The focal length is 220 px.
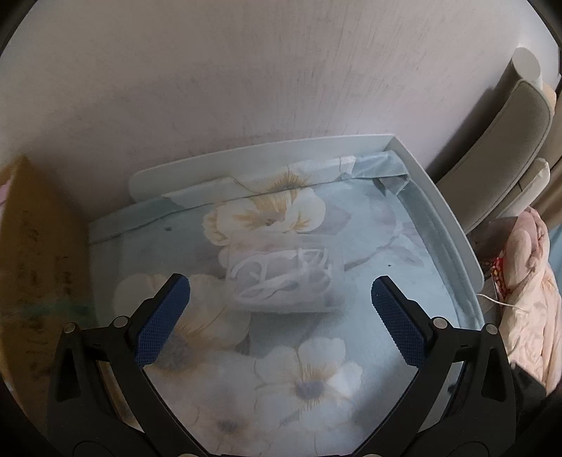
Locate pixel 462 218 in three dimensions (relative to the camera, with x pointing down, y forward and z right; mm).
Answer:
(-18, 261, 300)

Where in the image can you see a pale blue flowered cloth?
[369, 316]

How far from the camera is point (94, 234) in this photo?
0.381ft

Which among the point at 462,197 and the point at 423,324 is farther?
the point at 462,197

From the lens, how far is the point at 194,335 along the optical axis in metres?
0.099

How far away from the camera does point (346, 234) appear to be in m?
0.144

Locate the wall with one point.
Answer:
(246, 70)

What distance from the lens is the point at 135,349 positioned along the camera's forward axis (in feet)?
0.180

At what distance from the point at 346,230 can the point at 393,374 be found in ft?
0.342

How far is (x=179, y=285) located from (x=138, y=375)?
0.055m

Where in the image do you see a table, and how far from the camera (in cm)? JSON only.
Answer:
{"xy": [453, 225], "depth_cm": 13.4}

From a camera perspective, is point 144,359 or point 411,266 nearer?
point 144,359

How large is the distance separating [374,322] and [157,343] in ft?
0.391

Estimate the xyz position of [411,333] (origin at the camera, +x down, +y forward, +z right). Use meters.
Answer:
(0.042, 0.067, 0.053)

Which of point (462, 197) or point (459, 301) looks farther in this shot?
point (462, 197)

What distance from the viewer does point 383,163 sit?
0.169 m

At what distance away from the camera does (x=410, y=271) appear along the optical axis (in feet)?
0.453

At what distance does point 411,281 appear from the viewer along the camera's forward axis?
13.4cm

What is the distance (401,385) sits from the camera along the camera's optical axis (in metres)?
0.093

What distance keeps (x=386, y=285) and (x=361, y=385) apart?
62mm
